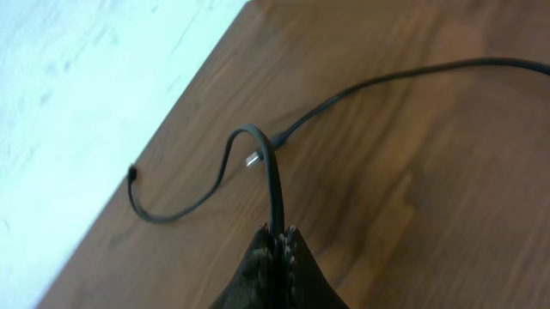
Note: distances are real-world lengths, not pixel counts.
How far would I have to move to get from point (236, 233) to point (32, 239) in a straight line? ~0.300 meters
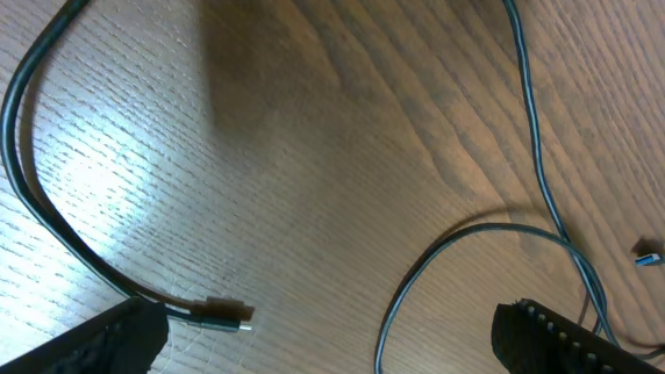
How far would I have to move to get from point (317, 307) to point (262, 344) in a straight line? ~0.039 meters
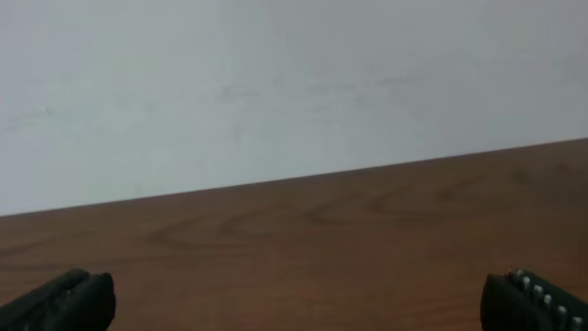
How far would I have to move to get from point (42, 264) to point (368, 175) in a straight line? ~0.449 meters
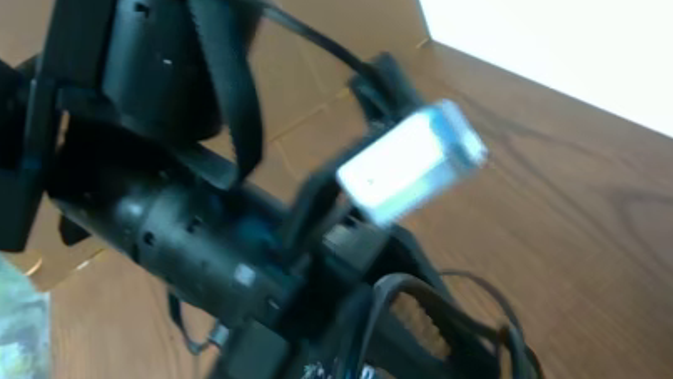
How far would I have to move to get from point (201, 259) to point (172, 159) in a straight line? ~0.044 meters
